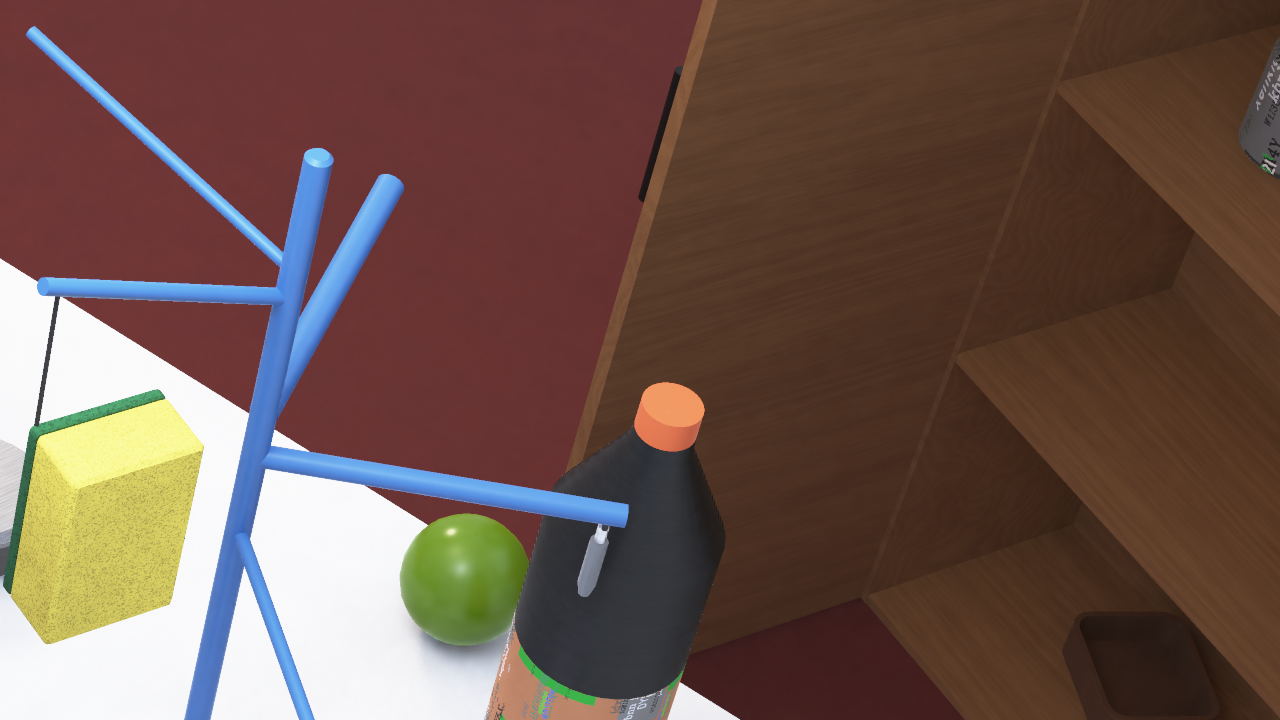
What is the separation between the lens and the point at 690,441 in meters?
1.810

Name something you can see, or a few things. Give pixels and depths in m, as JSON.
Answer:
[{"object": "sponge", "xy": [102, 515], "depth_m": 1.654}, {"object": "plug", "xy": [593, 562], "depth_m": 1.799}]

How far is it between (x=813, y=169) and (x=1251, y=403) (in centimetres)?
51.3

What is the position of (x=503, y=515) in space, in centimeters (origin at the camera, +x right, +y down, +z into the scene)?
(-11.5, 13.1, 326.2)

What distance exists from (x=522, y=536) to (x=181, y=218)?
460 mm

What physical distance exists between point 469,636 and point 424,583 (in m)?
0.038

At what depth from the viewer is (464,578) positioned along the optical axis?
2051 mm

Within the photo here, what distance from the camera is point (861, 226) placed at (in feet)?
9.520

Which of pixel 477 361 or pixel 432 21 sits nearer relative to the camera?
pixel 477 361

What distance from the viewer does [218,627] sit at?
182.4cm

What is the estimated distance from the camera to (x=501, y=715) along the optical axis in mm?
1924

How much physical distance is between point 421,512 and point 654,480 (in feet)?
4.732

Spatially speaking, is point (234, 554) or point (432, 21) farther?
point (432, 21)

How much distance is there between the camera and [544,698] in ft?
6.199

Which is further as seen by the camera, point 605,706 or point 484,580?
point 484,580

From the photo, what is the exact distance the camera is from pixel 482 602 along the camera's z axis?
2.054 meters

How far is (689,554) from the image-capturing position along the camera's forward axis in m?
1.833

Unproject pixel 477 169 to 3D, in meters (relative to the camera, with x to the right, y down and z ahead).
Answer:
(-0.151, -0.176, 3.594)
